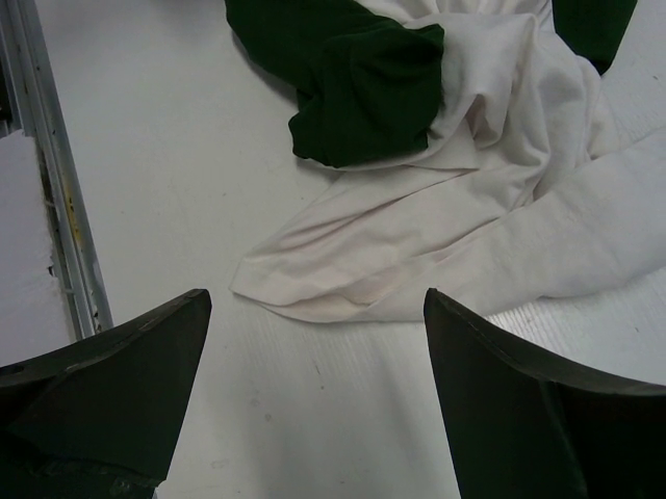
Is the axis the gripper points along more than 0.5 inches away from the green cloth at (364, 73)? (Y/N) Y
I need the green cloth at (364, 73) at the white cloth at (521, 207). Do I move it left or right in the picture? right
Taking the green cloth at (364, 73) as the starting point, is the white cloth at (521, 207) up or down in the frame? down
